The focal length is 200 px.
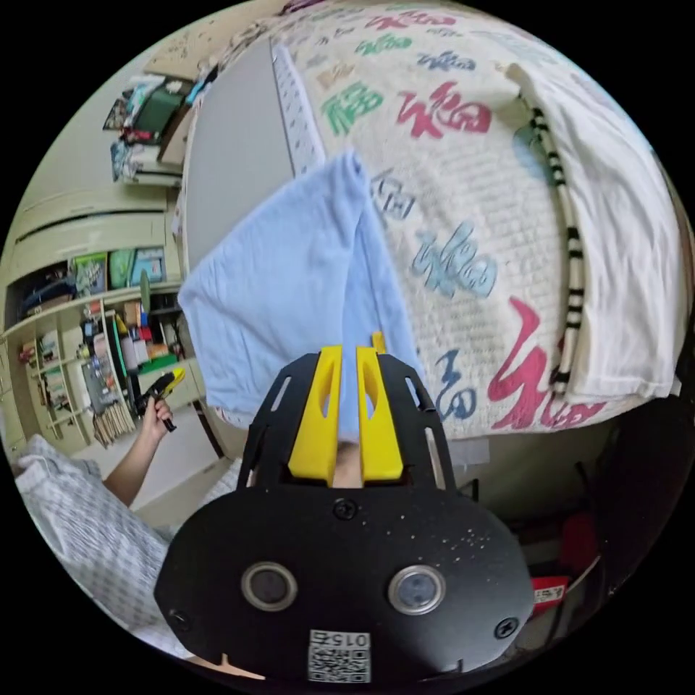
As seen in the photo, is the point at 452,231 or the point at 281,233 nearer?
the point at 452,231

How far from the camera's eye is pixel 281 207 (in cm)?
26.9

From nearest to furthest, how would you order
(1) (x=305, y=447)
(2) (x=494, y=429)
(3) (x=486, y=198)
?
(1) (x=305, y=447) < (3) (x=486, y=198) < (2) (x=494, y=429)

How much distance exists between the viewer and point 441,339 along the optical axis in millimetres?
255

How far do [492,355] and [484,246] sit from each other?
0.433ft

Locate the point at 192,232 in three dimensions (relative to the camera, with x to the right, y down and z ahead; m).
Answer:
(-0.550, -0.425, 0.510)

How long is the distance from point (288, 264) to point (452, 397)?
1.023 feet

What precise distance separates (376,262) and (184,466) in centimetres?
352.8

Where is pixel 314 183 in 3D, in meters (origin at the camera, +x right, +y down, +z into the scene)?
(-0.053, -0.251, 0.238)

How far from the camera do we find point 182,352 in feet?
7.424

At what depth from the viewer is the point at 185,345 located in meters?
2.221

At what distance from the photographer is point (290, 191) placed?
25.2cm

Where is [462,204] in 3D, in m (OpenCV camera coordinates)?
(0.136, -0.181, 0.187)

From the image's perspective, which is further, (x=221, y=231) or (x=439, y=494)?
(x=221, y=231)

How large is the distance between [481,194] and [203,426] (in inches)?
142.79

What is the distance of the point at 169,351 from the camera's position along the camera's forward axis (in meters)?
2.022

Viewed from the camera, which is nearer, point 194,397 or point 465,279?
point 465,279

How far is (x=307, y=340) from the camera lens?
1.002 ft

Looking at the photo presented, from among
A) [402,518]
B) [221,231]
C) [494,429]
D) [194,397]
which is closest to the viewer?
[402,518]

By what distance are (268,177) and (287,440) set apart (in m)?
0.463

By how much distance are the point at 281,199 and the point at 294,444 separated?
35.1 cm

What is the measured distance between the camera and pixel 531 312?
184mm

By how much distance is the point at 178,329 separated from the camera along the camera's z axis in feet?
7.288
